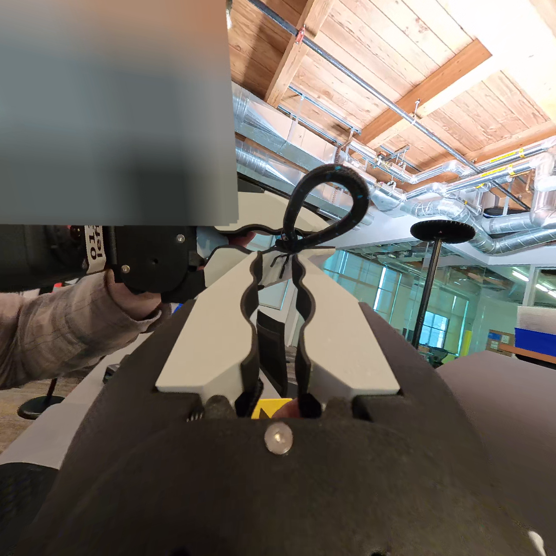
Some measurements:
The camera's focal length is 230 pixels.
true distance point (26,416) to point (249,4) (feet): 12
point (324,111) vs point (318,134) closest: point (324,111)
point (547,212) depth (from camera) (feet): 7
